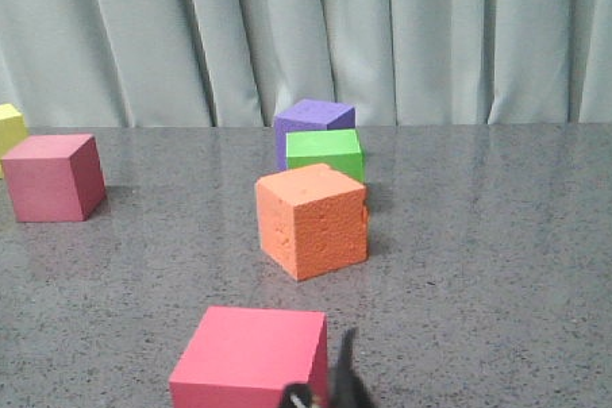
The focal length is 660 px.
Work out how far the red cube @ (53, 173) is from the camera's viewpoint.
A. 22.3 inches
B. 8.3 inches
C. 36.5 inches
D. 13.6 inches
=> A
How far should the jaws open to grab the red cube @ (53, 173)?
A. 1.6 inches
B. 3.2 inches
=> B
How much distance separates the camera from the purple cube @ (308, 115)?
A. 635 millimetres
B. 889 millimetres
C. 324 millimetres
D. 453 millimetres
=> A
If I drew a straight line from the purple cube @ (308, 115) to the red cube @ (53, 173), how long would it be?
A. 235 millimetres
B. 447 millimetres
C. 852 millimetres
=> A
